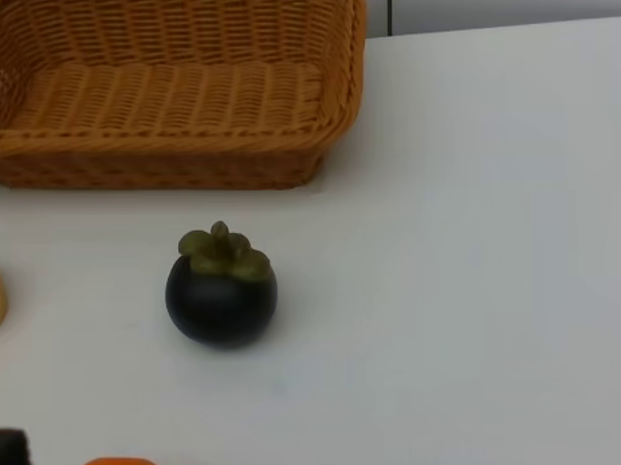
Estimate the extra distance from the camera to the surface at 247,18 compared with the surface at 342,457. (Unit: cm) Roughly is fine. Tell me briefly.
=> Depth difference is 24 cm.
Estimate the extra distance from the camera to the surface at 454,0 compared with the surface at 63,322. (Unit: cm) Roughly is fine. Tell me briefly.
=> Depth difference is 21 cm.
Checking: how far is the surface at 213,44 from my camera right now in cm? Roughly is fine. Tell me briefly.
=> 66 cm or so.
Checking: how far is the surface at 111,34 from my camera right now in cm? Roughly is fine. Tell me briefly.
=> 66 cm, roughly.
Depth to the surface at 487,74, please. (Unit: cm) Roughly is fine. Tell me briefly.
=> It's roughly 63 cm from the lens.
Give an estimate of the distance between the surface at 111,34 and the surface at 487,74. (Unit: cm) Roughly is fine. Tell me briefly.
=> Looks like 30 cm.
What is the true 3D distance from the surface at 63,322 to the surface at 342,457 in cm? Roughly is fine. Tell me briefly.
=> 19 cm
